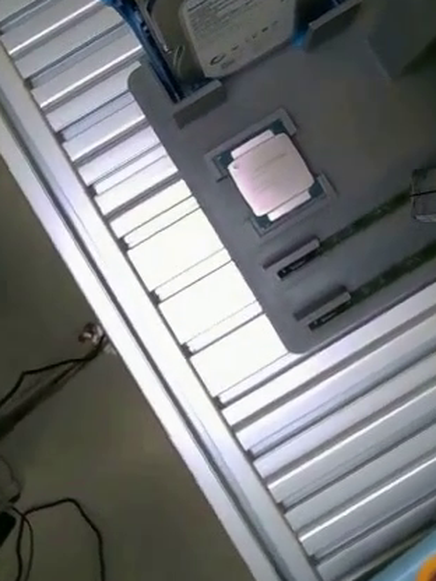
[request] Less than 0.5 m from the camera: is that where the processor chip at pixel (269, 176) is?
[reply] Yes.
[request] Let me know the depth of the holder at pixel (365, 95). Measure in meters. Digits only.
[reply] 0.327
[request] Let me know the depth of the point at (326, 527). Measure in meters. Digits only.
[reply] 0.365
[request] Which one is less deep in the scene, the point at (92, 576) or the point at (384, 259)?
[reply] point at (384, 259)
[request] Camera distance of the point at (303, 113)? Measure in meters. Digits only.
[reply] 0.331
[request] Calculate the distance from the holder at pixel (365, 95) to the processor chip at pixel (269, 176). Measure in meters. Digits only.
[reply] 0.081
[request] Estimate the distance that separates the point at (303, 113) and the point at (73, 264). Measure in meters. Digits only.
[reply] 0.175
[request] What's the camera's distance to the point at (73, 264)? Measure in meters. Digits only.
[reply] 0.360
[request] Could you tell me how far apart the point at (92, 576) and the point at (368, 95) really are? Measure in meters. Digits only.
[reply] 1.298
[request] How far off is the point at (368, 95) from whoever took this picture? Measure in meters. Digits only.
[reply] 0.327
